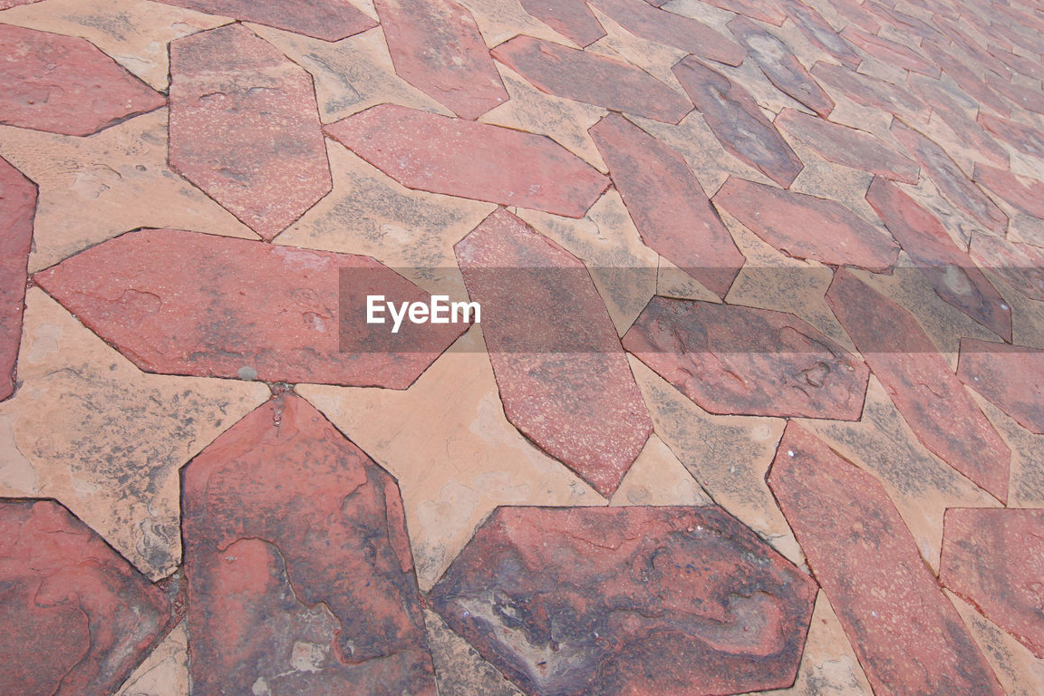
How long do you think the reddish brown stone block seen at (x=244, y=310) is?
302 mm.

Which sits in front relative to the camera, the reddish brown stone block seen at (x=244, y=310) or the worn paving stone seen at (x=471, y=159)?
The reddish brown stone block.

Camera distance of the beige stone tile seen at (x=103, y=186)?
570 mm.

